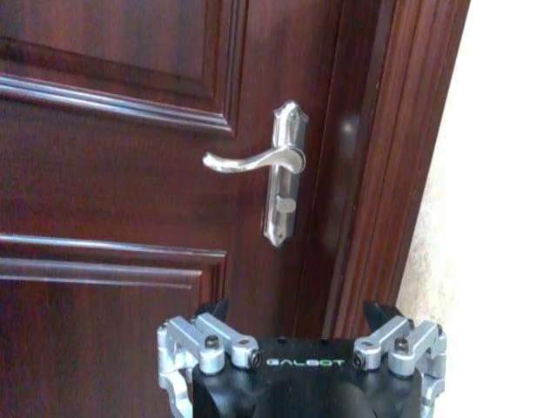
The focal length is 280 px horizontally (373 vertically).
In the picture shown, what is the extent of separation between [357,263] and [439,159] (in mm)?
147

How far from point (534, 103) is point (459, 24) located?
164 millimetres

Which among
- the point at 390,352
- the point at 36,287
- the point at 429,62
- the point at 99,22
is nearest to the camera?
the point at 390,352

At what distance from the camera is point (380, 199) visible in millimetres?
315

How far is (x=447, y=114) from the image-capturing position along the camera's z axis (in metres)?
0.34

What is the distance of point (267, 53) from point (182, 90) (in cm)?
11.7

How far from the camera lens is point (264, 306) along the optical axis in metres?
0.47

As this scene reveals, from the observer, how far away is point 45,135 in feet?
1.17

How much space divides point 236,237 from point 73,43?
0.27m

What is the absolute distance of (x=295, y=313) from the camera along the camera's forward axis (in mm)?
472

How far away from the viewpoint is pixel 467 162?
36.4 cm

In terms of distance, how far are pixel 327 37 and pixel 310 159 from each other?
0.409ft

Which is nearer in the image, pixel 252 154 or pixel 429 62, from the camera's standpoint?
pixel 429 62

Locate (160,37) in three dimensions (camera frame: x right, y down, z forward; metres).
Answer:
(-0.151, -0.162, 0.349)

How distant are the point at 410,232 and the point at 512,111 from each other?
18.4 centimetres

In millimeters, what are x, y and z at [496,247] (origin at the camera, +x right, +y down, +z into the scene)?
(304, 36, 404)

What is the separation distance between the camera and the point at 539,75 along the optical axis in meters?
0.35

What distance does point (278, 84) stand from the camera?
388 millimetres

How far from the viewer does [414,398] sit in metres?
0.12

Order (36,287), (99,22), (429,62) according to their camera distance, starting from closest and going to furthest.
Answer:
(429,62), (99,22), (36,287)

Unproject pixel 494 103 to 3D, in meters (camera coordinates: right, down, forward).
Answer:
(0.261, -0.102, 0.349)

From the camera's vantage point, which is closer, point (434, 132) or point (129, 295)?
point (434, 132)
